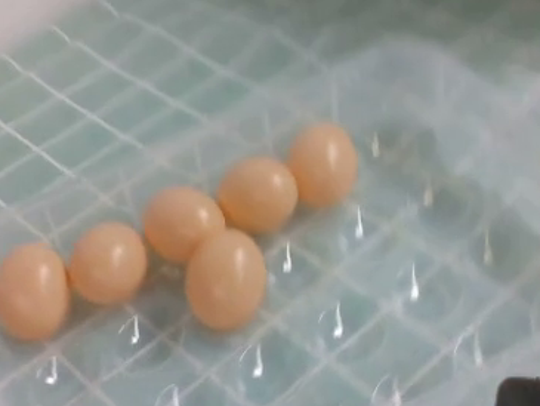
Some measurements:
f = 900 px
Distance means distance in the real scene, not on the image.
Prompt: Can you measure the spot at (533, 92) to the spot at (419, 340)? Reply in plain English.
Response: From the spot at (533, 92) to the spot at (419, 340) it is 8.5 inches.

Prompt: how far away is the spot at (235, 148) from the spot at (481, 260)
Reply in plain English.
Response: The direct distance between the spot at (481, 260) and the spot at (235, 148) works out to 6.5 inches.

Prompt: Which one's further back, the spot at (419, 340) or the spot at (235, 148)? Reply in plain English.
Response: In this photo, of the spot at (419, 340) and the spot at (235, 148), the more distant one is the spot at (235, 148).

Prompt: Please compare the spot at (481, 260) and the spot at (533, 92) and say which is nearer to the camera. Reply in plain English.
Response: Of the two, the spot at (481, 260) and the spot at (533, 92), the one nearest the camera is the spot at (481, 260).

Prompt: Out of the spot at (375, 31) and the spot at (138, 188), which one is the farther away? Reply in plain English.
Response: Ranking the spot at (375, 31) and the spot at (138, 188) by depth, the farther comes out as the spot at (375, 31).

